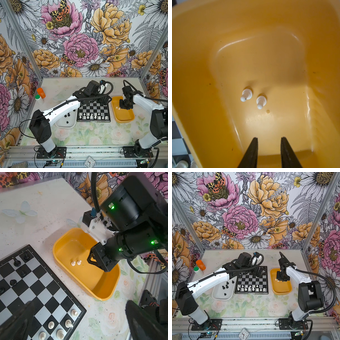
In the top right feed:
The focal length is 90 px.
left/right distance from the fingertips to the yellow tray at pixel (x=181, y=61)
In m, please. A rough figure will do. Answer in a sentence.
Laterally, the yellow tray at pixel (x=181, y=61) lies away from the gripper tips by 0.09 m to the left.

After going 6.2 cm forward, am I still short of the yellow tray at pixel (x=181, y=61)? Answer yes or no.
no

